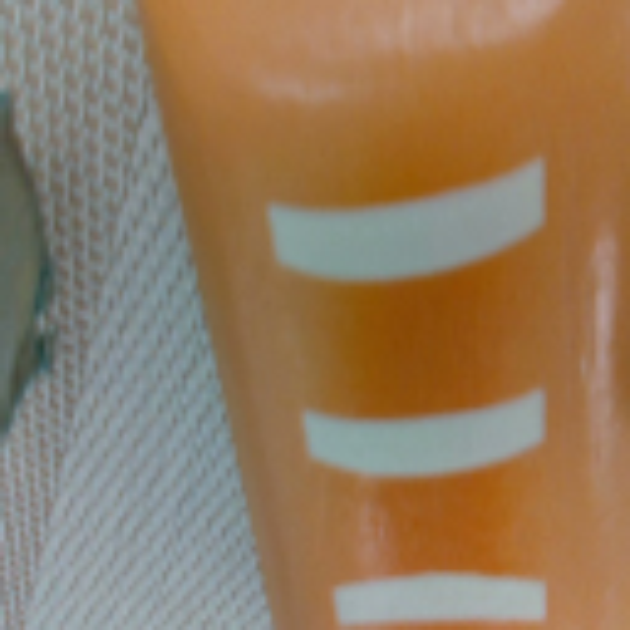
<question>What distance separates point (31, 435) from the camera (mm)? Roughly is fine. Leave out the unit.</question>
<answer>78</answer>
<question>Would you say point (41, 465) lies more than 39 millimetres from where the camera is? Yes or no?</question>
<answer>Yes.</answer>
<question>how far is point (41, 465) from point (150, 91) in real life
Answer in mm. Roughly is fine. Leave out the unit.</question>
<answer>40</answer>
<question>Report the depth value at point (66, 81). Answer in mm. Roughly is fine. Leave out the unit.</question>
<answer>63</answer>
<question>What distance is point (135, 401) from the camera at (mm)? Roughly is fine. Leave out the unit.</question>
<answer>79</answer>
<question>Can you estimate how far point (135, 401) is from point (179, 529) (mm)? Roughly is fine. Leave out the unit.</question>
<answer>18</answer>
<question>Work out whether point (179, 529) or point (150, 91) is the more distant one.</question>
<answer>point (179, 529)</answer>
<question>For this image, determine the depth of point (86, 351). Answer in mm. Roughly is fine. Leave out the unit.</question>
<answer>75</answer>
